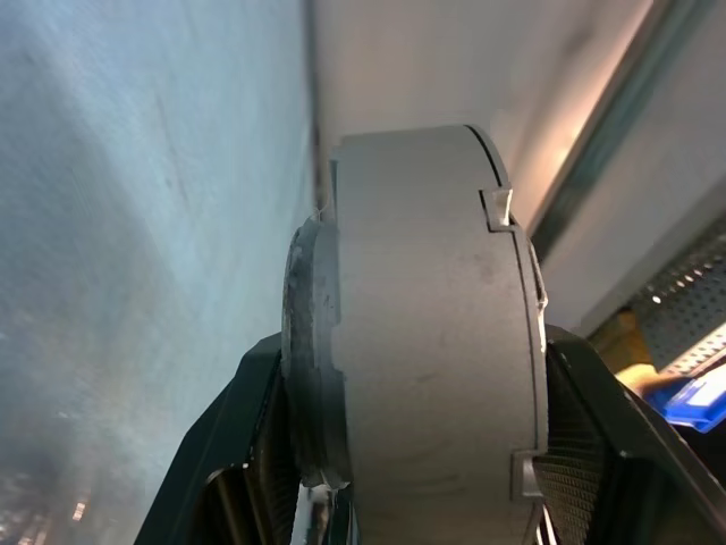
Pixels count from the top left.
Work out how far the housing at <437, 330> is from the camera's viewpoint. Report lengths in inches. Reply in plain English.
In this image, the depth of the housing at <437, 330> is roughly 2.7 in.
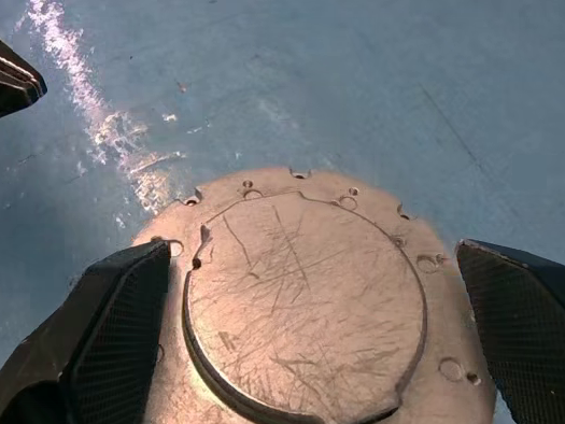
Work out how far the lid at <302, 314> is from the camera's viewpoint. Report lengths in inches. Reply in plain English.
In this image, the depth of the lid at <302, 314> is roughly 3.5 in.
